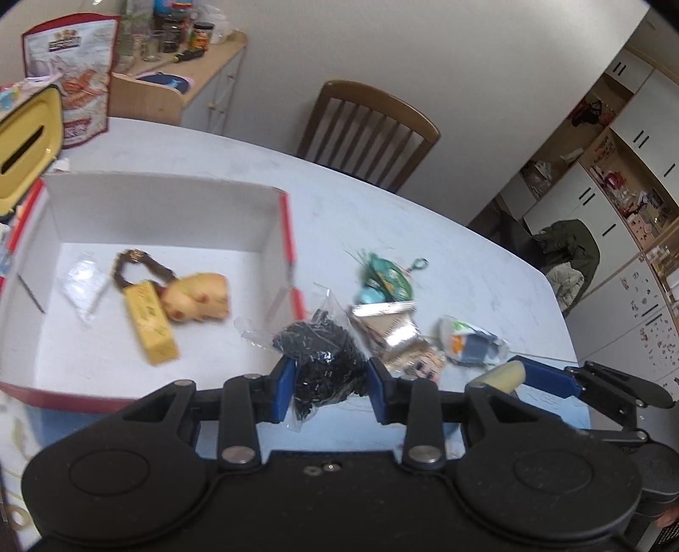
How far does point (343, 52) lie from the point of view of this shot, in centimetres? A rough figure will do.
Around 84 centimetres.
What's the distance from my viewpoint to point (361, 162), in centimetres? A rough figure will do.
Around 112 centimetres.
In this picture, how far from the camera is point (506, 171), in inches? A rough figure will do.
It's 48 inches away.
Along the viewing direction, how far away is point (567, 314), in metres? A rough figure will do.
I'd estimate 1.31 metres.
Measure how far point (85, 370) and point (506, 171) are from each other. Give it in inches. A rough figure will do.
Approximately 61 inches.
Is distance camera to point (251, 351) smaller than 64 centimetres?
yes
